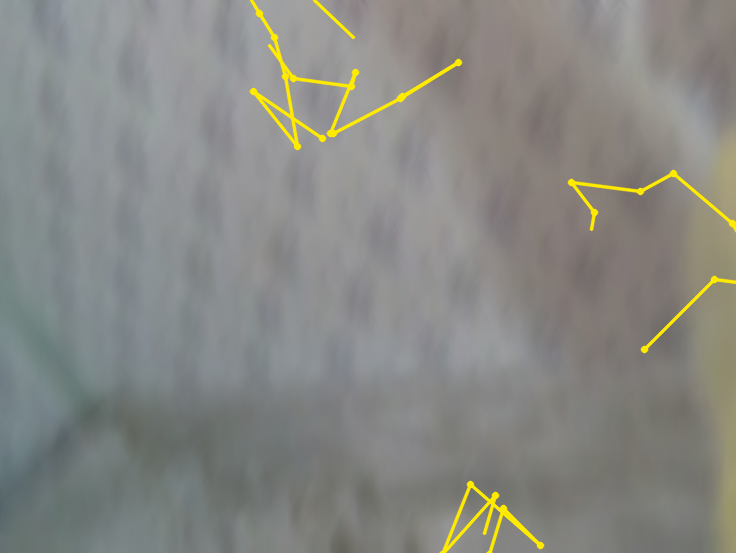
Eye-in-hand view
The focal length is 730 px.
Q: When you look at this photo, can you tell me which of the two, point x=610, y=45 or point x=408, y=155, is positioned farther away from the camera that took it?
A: point x=408, y=155
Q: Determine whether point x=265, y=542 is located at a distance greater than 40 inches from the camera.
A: No.
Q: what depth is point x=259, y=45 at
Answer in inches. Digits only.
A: 24.1
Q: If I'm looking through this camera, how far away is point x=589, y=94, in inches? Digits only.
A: 20.1
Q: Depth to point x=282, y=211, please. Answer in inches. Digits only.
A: 27.4
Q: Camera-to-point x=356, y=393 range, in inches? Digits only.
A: 30.2
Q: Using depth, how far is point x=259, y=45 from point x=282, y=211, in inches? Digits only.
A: 5.9
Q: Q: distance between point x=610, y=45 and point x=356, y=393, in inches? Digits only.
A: 17.0
